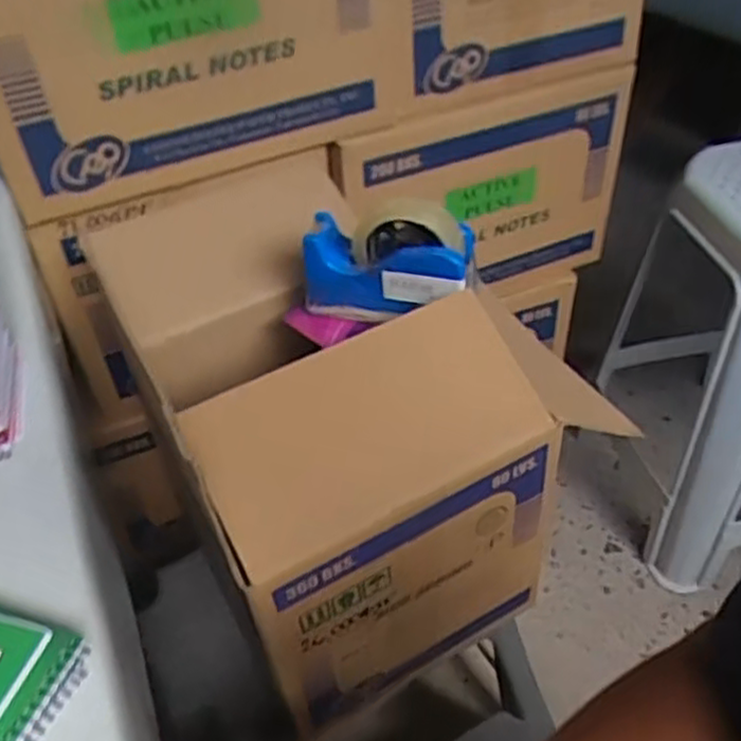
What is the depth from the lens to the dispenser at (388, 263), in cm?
70.4
